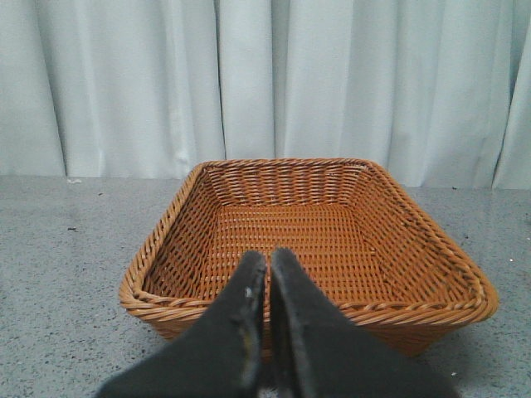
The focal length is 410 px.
Input: What advance is still needed to bring the fingertips level with the brown wicker basket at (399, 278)? (in centimeters)
Output: 20.5 cm
Input: Sideways adjustment for the brown wicker basket? (in centimeters)
Output: 11.9 cm right
